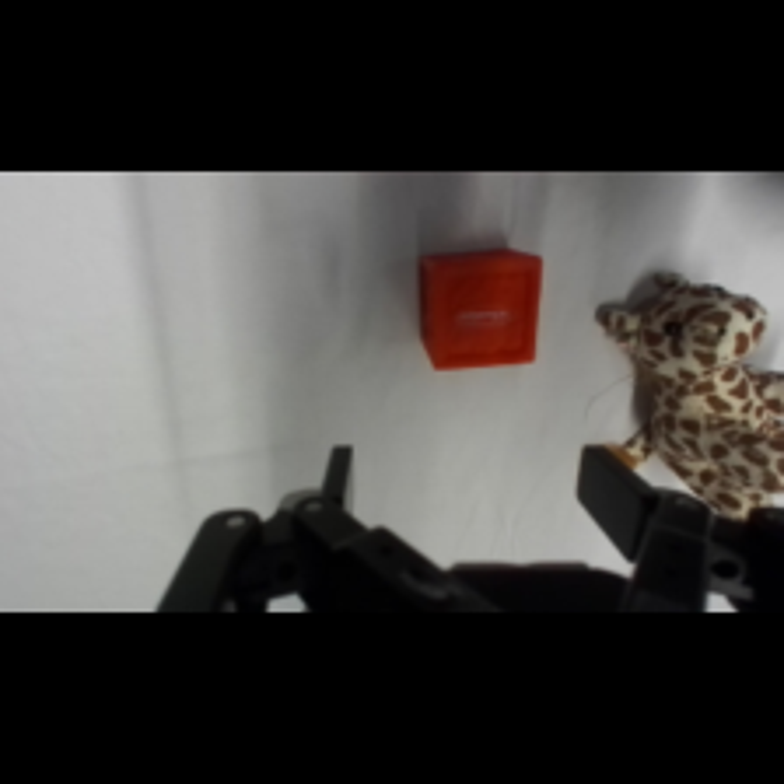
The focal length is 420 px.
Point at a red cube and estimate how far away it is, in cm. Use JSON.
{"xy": [481, 309], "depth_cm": 21.6}
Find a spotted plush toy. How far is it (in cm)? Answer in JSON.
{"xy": [701, 386], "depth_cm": 24.2}
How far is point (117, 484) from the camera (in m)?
0.30
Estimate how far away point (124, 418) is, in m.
0.29
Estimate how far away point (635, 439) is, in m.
0.30
